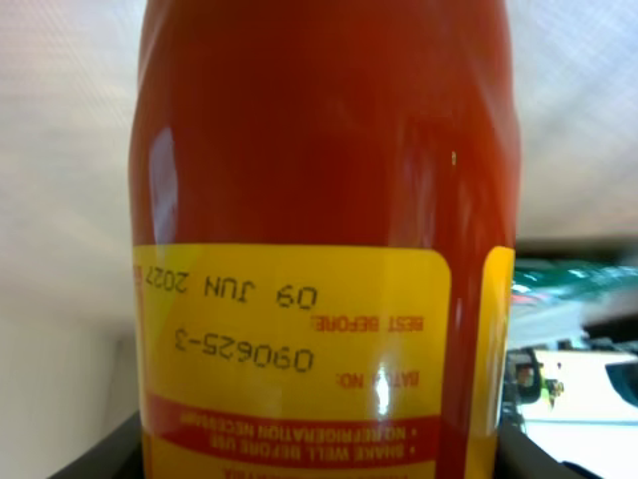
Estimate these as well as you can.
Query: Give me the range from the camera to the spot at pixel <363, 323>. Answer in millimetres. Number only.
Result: 50
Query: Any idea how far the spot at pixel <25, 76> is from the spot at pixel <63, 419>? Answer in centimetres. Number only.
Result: 75.5
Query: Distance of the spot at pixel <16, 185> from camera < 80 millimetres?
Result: No.
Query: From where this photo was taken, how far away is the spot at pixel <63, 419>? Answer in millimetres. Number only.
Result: 706
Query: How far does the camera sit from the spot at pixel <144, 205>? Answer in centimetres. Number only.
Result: 6.2
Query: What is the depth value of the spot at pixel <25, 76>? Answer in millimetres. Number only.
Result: 125
